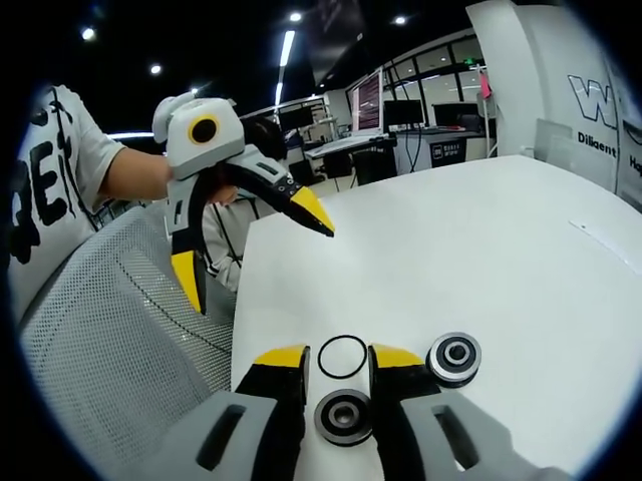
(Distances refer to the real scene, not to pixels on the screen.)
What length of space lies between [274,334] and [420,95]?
14.179 ft

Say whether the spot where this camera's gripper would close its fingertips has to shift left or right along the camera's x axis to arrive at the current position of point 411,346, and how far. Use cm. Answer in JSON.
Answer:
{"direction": "right", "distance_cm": 6.5}

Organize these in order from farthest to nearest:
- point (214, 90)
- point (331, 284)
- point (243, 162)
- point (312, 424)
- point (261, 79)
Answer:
point (261, 79), point (214, 90), point (331, 284), point (243, 162), point (312, 424)

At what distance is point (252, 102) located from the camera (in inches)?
149.68

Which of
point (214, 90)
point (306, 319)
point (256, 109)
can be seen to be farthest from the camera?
point (256, 109)

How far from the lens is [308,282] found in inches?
10.43

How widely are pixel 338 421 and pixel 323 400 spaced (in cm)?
2.1

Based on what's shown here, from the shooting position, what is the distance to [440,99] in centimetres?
261.2

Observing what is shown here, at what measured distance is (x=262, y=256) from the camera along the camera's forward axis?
0.351 m

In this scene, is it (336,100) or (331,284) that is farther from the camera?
(336,100)

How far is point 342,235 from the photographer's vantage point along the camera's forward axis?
0.347m

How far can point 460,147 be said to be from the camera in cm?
169.3

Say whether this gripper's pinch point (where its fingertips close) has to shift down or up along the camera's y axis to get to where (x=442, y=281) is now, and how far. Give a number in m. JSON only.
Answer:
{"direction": "up", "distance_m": 0.024}

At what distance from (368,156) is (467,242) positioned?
7.315 ft

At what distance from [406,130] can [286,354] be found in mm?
2387

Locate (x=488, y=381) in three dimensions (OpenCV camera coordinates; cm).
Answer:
(12.0, 10.2, 10.3)

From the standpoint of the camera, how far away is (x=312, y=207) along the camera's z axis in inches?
6.85

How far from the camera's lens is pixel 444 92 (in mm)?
2459

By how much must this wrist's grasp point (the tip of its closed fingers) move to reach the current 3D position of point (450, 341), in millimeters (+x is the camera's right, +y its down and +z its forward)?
(87, 10, 5)

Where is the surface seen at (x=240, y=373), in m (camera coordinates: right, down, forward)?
(-0.087, 0.122, 0.166)

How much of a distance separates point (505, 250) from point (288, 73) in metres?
4.691

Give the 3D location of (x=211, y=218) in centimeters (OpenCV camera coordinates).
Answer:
(-34.5, -8.1, 54.4)

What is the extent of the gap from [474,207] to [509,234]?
0.346 feet

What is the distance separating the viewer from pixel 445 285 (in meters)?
0.203

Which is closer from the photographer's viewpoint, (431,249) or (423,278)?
(423,278)

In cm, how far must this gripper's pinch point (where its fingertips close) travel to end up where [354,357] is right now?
5.2

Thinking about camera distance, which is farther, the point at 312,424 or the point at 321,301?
the point at 321,301
